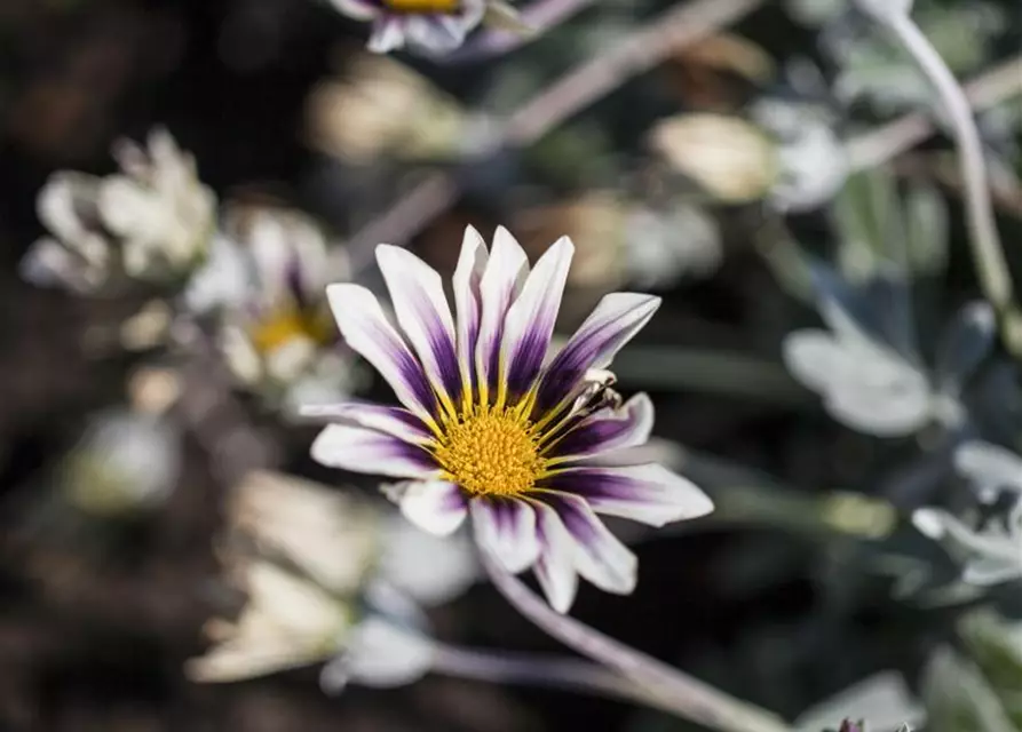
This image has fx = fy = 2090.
gripper opening for the gazania flower at (506, 413): 7 cm
the out-of-focus flower bud at (272, 300) width estimate: 3 cm
the gazania flower at (506, 413) distance to camera: 35 cm
the blurred background flower at (125, 221) estimated length: 4 cm
proximity winner the blurred background flower at (125, 221) vs the flower disc florets at (491, 453): the flower disc florets
depth to the blurred stalk at (967, 167): 41 cm
